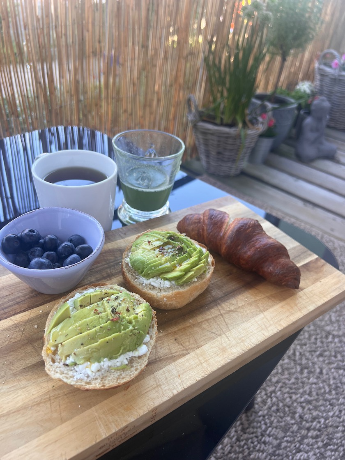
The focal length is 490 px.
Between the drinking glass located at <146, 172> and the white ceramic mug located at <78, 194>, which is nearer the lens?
the white ceramic mug
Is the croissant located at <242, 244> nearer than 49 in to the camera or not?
yep
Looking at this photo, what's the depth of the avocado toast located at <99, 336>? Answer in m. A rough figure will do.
0.39 m
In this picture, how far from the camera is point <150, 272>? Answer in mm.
461 mm
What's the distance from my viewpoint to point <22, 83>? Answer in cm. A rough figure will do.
65 cm
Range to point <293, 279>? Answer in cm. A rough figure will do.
50 cm
